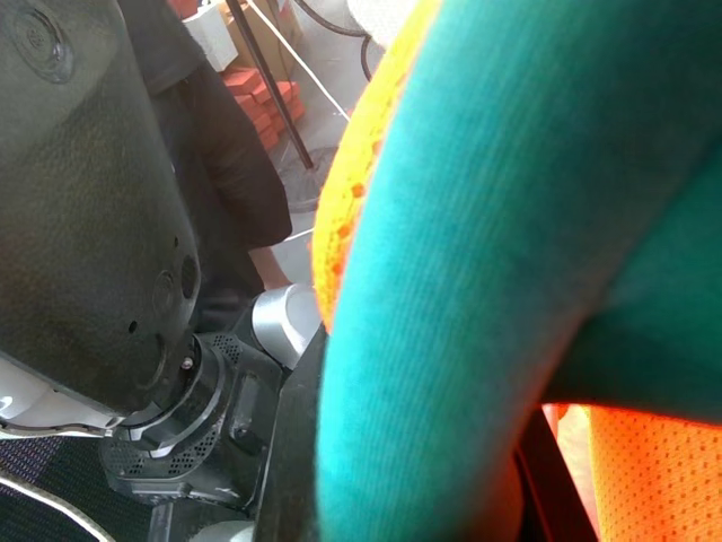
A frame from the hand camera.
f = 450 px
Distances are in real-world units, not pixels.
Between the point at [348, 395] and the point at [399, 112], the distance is 37 millimetres.
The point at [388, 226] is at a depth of 56 millimetres.
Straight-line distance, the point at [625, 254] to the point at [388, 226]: 32 millimetres.
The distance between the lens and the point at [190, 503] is 283 millimetres.
